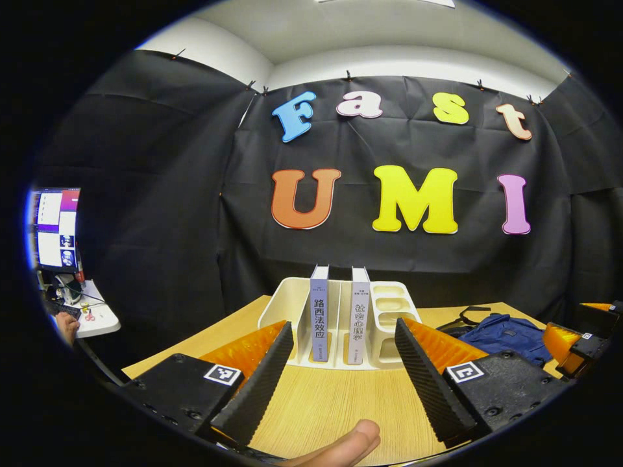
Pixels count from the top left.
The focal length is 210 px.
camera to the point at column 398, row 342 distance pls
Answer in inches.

About 4.7 in from the camera.

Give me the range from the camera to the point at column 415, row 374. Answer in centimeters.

I'd say 7.7 cm.

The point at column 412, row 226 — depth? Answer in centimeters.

Somewhere near 72.0 cm.

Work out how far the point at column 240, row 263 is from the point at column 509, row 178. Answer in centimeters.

Somewhere around 127.8 cm.

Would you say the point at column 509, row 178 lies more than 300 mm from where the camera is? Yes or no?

yes

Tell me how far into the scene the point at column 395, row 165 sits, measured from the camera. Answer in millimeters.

I'd estimate 752 mm.

